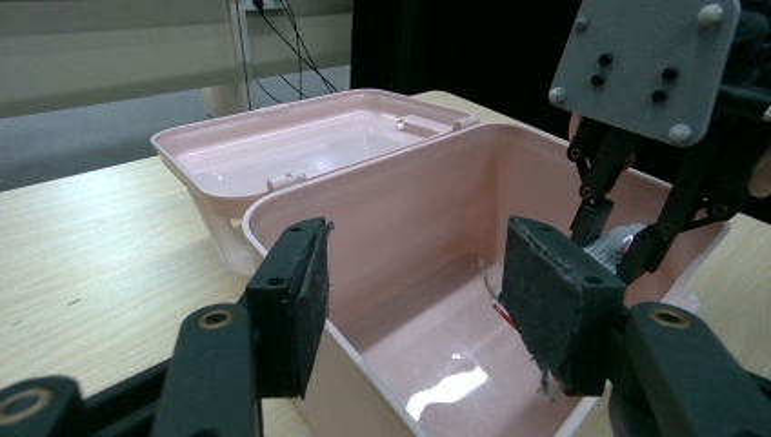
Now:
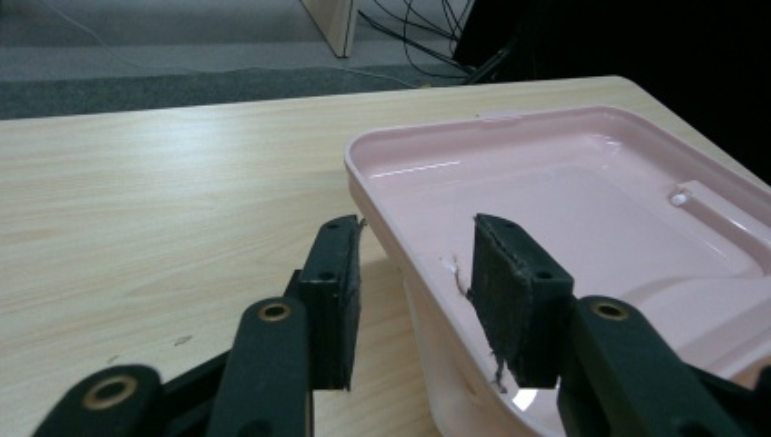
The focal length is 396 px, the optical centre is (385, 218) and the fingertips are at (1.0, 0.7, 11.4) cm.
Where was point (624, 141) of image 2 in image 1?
[374, 107]
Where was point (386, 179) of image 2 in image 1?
[194, 157]
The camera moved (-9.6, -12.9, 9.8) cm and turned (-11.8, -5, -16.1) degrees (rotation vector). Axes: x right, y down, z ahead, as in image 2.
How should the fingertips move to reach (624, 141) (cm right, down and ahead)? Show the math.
Same point in image 1: (374, 107)
Lens distortion: small
With the camera's turn undone = (374, 107) rotated by (11.8, 5, 16.1) degrees = (455, 19)
Parallax in x = 455 - 624 = -169 px
Pixels from centre = 455 - 385 = 70 px
Depth = (focal length · move right - pixels from centre · move ahead) / parallax = (396 · (-9.6) - 70 · 9.8) / (-169) = (-3801.6 - 686) / (-169) = -4487.6 / (-169) = 26.6 cm
Right of the camera ≈ 16.2 cm
Down from the camera ≈ -5.3 cm
Offset = (right, down, depth) - fingertips = (16.2, -5.3, 26.6) - (1.0, 0.7, 11.4) = (15.2, -6.0, 15.2) cm
Between the fingers? no
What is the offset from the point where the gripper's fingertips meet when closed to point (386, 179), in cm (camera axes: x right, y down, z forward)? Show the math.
Same point in image 1: (194, 157)
Lens distortion: small
With the camera's turn undone = (194, 157) rotated by (11.8, 5, 16.1) degrees = (260, 26)
Parallax in y = 26 - 179 = -153 px
Pixels from centre = 26 - 218 = -192 px
Depth = (focal length · move down - pixels from centre · move ahead) / parallax = (396 · (-12.9) - (-192) · 9.8) / (-153) = (-5108.4 - (-1881.6)) / (-153) = -3226.8 / (-153) = 21.1 cm
Right of the camera = (x - centre x) · depth / focal length = (386 - 385) · 21.1 / 396 = 0.1 cm
Down from the camera = (y - centre y) · depth / focal length = (179 - 218) · 21.1 / 396 = -2.1 cm
Offset = (right, down, depth) - fingertips = (0.1, -2.1, 21.1) - (1.0, 0.7, 11.4) = (-0.9, -2.8, 9.7) cm
Between the fingers? no
